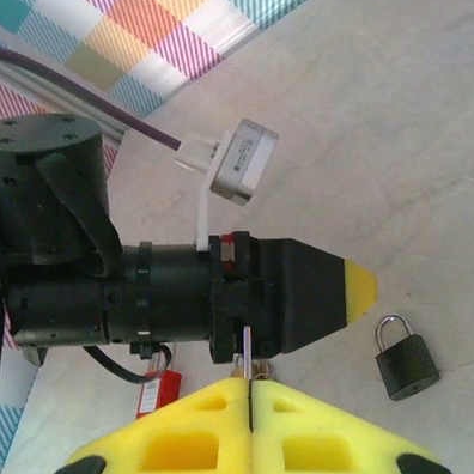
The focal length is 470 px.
With the gripper opened to 20 mm, will the padlock located at <406, 364> fit between the fingers?
=> Nope
